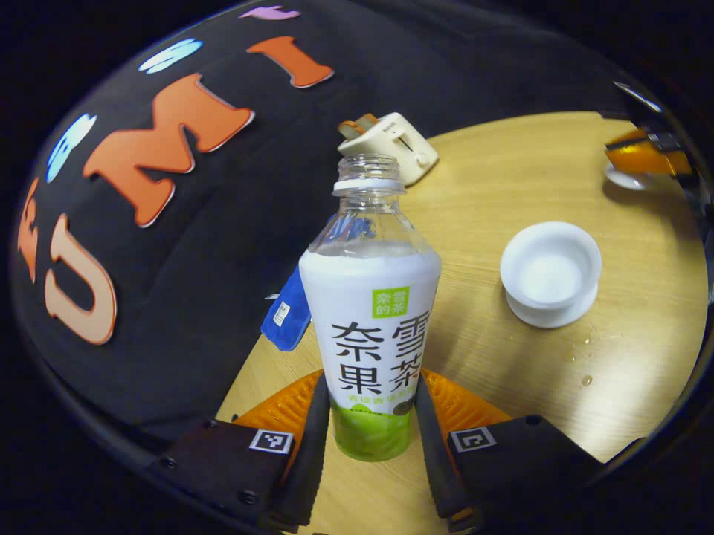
What's the as-the-crow-flies distance from the surface at 430,445 to the surface at 336,232 in cm? Answer: 10.2 centimeters
Give me the direct distance from the surface at 196,343 to the surface at 341,263. I need it in cm. Answer: 59.7 centimeters
how far away is the surface at 364,237 from the surface at 352,267
I need it in cm. Answer: 1.5 centimeters
What depth does the camera see the surface at 196,343 at in cm? Answer: 46.8 centimeters
Give the depth of the surface at 352,267 relative to the camera. I need it in cm. Answer: 7.7 centimeters
How far from the camera would you say the surface at 364,237 is in cm? Answer: 8.5 centimeters
Can you tell how far the surface at 336,232 is from the camera in cm? Answer: 8.9 centimeters
